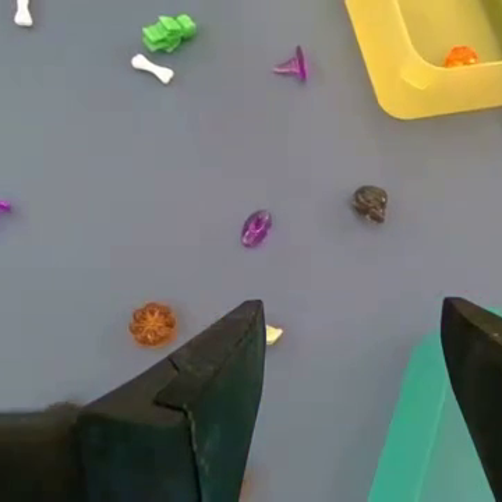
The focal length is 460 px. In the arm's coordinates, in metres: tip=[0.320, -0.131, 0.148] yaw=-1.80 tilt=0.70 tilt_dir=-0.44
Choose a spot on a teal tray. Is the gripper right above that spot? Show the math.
Teal tray: at (424, 417)
Spot straight below the gripper: (278, 368)
Error right in the picture ≈ 0.065 m
Error up in the picture ≈ -0.025 m
Picture right, in the arm's axes = (cos(yaw), sin(yaw)) = (cos(-1.80), sin(-1.80)) = (-0.227, -0.974)
Picture up, in the arm's axes = (-sin(yaw), cos(yaw)) = (0.974, -0.227)
Move = error right * picture right + error up * picture up = 0.065 * (-0.227, -0.974) + (-0.025) * (0.974, -0.227) = (-0.039, -0.058) m
Target = tip + move = (0.320, -0.131) + (-0.039, -0.058) = (0.281, -0.189) m
Length of the move = sqrt((-0.039)^2 + (-0.058)^2) = 0.070 m
Lined up (within 0.02 m)? 0.070 >= 0.02, so no
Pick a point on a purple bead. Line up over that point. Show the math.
Purple bead: at (255, 227)
Spot straight below the gripper: (278, 368)
Error right in the picture ≈ -0.017 m
Error up in the picture ≈ 0.080 m
Picture right, in the arm's axes = (cos(yaw), sin(yaw)) = (cos(-1.80), sin(-1.80)) = (-0.227, -0.974)
Picture up, in the arm's axes = (-sin(yaw), cos(yaw)) = (0.974, -0.227)
Move = error right * picture right + error up * picture up = -0.017 * (-0.227, -0.974) + 0.080 * (0.974, -0.227) = (0.082, -0.002) m
Target = tip + move = (0.320, -0.131) + (0.082, -0.002) = (0.402, -0.133) m
Length of the move = sqrt(0.082^2 + (-0.002)^2) = 0.082 m
Lined up before moving (within 0.02 m)? 0.082 >= 0.02, so no
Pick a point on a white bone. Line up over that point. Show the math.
White bone: at (152, 69)
Spot straight below the gripper: (278, 368)
Error right in the picture ≈ -0.085 m
Error up in the picture ≈ 0.177 m
Picture right, in the arm's axes = (cos(yaw), sin(yaw)) = (cos(-1.80), sin(-1.80)) = (-0.227, -0.974)
Picture up, in the arm's axes = (-sin(yaw), cos(yaw)) = (0.974, -0.227)
Move = error right * picture right + error up * picture up = -0.085 * (-0.227, -0.974) + 0.177 * (0.974, -0.227) = (0.192, 0.043) m
Target = tip + move = (0.320, -0.131) + (0.192, 0.043) = (0.512, -0.088) m
Length of the move = sqrt(0.192^2 + 0.043^2) = 0.197 m
Lined up before moving (within 0.02 m)? 0.197 >= 0.02, so no
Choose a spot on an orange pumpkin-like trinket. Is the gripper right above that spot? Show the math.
Orange pumpkin-like trinket: at (151, 324)
Spot straight below the gripper: (278, 368)
Error right in the picture ≈ -0.070 m
Error up in the picture ≈ 0.021 m
Picture right, in the arm's axes = (cos(yaw), sin(yaw)) = (cos(-1.80), sin(-1.80)) = (-0.227, -0.974)
Picture up, in the arm's axes = (-sin(yaw), cos(yaw)) = (0.974, -0.227)
Move = error right * picture right + error up * picture up = -0.070 * (-0.227, -0.974) + 0.021 * (0.974, -0.227) = (0.036, 0.063) m
Target = tip + move = (0.320, -0.131) + (0.036, 0.063) = (0.356, -0.068) m
Length of the move = sqrt(0.036^2 + 0.063^2) = 0.073 m
Lined up (within 0.02 m)? 0.073 >= 0.02, so no
